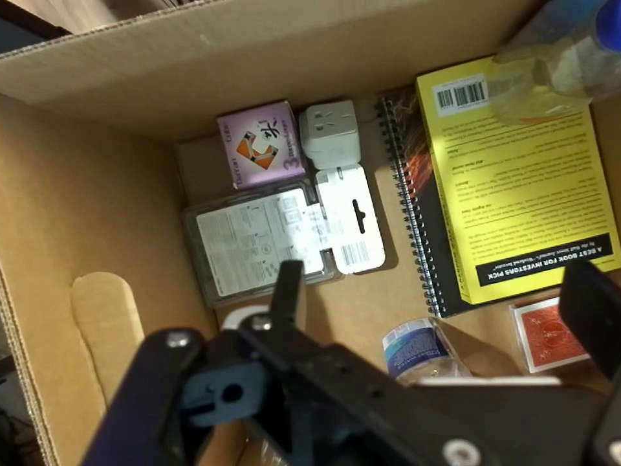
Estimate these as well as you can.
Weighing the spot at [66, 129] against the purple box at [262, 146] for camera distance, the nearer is the spot at [66, 129].
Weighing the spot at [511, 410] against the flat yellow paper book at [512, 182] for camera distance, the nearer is the spot at [511, 410].
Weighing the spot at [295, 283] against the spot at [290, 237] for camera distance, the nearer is the spot at [295, 283].
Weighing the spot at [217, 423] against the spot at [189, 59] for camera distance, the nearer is the spot at [217, 423].
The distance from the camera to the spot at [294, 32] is 260 millimetres.
